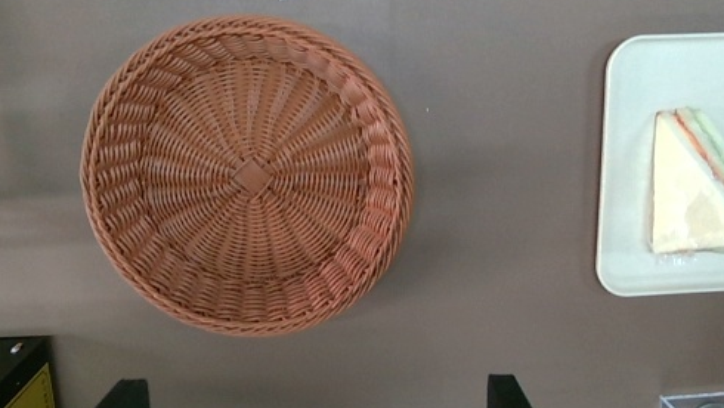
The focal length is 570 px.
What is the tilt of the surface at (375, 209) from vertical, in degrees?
33
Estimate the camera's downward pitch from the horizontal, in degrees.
76
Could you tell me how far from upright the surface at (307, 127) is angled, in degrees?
89
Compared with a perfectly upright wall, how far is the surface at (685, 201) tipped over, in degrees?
9
